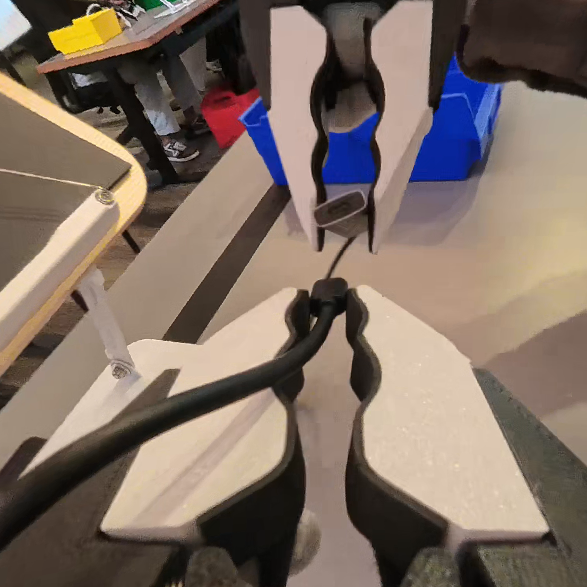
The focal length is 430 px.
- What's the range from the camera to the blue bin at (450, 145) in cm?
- 47.8 centimetres
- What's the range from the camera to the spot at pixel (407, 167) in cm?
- 19.0 centimetres
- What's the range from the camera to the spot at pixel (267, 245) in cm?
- 53.3 centimetres
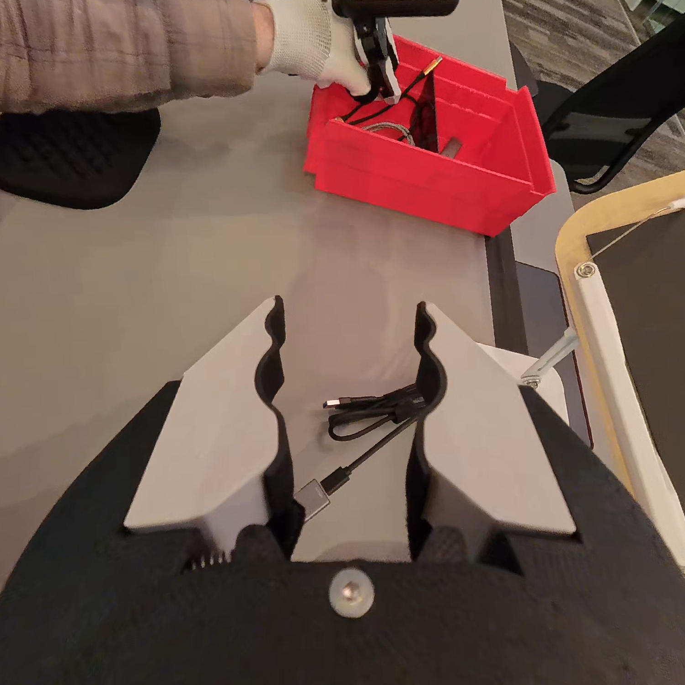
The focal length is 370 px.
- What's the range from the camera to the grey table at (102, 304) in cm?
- 33.8 centimetres
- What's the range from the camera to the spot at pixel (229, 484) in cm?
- 6.8 centimetres
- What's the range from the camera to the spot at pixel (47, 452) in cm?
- 28.3 centimetres
